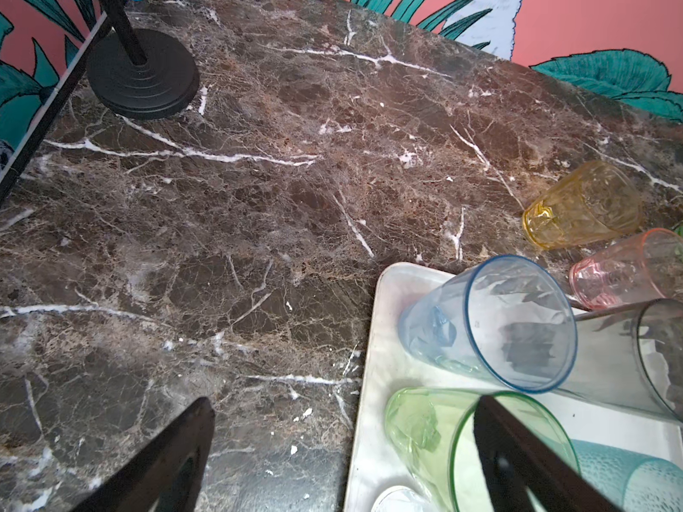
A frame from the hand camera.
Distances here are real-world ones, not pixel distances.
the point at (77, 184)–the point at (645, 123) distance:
0.853 m
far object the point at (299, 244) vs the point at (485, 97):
the point at (485, 97)
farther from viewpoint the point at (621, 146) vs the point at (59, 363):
the point at (621, 146)
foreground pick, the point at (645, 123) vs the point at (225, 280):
the point at (225, 280)
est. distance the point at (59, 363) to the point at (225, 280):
0.145 m
